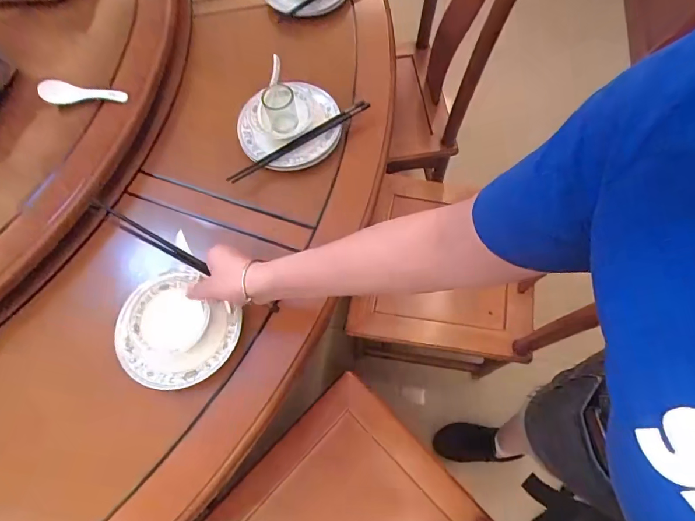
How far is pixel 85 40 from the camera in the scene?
2.523 feet

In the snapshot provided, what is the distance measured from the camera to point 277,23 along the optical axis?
83.5cm

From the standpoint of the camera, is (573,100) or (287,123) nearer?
(287,123)

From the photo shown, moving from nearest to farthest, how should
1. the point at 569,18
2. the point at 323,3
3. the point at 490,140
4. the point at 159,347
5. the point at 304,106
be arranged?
the point at 159,347 < the point at 304,106 < the point at 323,3 < the point at 569,18 < the point at 490,140

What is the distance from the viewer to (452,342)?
914mm

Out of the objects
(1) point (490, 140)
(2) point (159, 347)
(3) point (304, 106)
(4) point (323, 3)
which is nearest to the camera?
(2) point (159, 347)

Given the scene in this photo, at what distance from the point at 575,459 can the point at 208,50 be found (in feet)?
3.04

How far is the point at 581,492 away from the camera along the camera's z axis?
0.54 meters

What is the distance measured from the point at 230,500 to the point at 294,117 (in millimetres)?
717

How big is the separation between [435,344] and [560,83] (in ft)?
2.42

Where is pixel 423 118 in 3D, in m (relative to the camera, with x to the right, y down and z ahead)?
(0.244, -0.457, 1.352)

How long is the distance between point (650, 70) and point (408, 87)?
1.10 meters

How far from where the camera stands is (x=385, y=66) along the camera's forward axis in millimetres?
1125

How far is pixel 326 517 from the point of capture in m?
1.30

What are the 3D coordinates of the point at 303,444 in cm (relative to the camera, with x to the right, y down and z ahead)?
(-8.9, 37.3, 85.5)

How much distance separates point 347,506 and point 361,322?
2.519ft

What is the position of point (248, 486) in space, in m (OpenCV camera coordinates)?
(-0.193, 0.442, 0.823)

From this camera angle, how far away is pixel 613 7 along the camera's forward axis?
0.99 metres

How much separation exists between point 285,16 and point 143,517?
981mm

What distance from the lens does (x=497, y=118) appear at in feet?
3.46

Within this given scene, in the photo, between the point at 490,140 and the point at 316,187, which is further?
the point at 490,140

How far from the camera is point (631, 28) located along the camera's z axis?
1107 mm

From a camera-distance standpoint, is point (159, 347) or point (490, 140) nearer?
point (159, 347)
